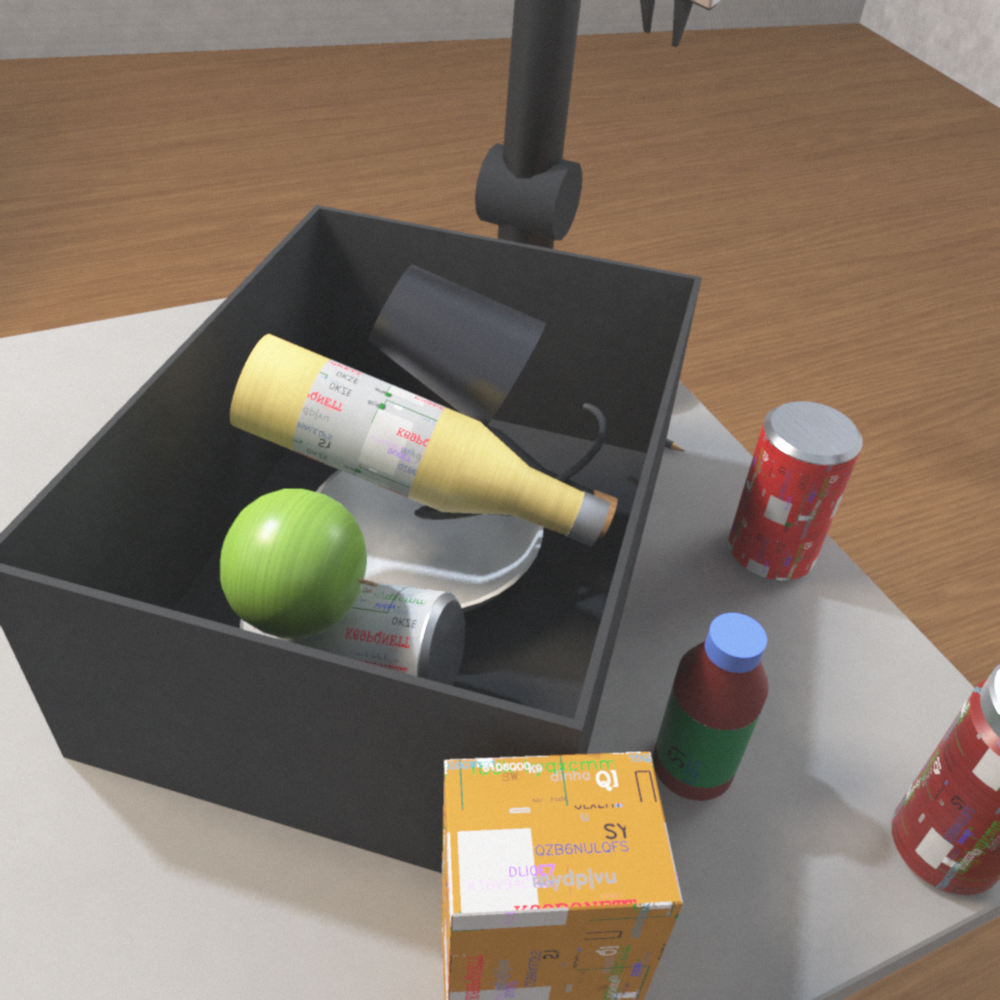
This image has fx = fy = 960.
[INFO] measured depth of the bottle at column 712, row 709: 51.7 centimetres
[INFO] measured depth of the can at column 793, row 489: 64.6 centimetres
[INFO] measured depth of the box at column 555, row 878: 37.4 centimetres
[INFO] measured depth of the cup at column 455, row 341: 60.3 centimetres
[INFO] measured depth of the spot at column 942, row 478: 191.5 centimetres
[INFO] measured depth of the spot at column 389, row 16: 353.5 centimetres
